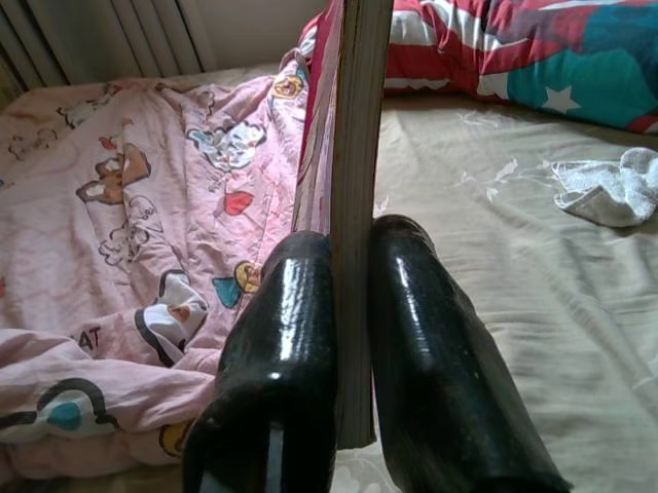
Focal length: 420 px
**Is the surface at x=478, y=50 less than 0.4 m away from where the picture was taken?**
nope

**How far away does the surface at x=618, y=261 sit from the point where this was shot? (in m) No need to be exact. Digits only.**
0.54

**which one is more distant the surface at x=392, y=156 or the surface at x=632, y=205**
surface at x=392, y=156

